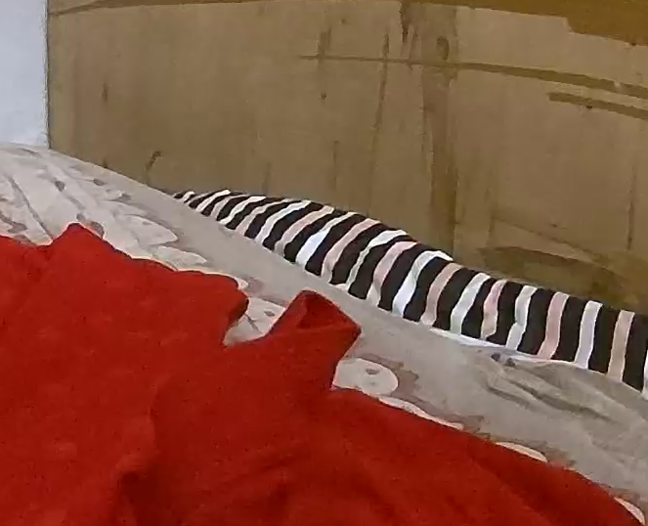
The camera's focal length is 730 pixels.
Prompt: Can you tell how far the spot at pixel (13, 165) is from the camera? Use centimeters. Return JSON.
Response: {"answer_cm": 62.2}

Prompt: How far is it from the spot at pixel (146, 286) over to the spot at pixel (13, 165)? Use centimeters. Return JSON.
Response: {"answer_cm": 30.8}

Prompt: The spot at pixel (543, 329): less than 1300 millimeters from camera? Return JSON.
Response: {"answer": true}

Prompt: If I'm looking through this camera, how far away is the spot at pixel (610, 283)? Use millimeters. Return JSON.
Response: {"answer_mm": 805}

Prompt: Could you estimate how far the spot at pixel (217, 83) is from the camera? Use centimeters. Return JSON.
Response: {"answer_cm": 116.2}

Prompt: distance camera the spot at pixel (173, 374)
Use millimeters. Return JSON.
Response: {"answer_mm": 292}

